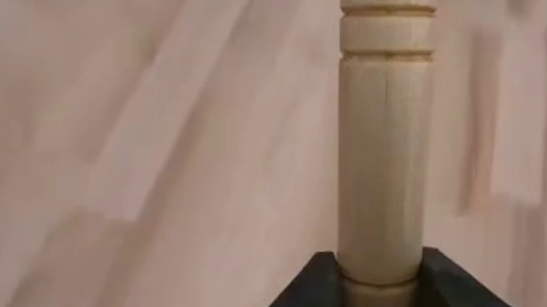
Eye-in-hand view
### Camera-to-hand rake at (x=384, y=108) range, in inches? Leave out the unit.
3.4

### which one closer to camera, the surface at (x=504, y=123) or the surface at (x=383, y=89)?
surface at (x=383, y=89)

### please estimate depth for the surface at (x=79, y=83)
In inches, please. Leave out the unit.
15.3

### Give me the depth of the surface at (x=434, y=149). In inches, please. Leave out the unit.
14.9

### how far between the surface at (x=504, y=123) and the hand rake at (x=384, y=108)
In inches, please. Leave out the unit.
14.1

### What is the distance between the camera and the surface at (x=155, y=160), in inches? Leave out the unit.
14.1

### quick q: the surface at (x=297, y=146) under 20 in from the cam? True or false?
True.

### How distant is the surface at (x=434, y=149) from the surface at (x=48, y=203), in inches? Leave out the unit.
10.9

